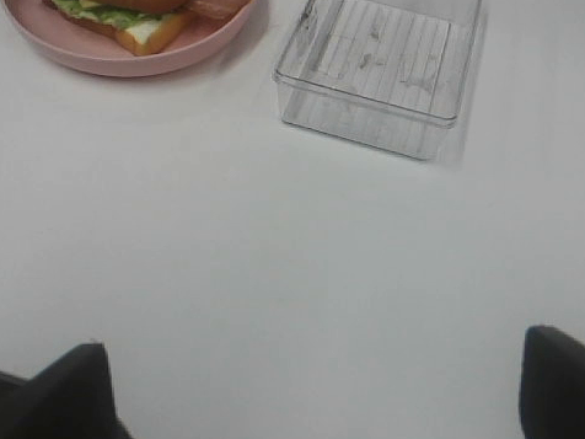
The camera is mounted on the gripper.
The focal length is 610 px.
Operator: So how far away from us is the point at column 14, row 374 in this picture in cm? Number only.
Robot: 35.0
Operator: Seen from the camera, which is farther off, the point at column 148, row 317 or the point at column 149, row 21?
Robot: point at column 149, row 21
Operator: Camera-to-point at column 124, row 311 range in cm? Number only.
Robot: 37.4
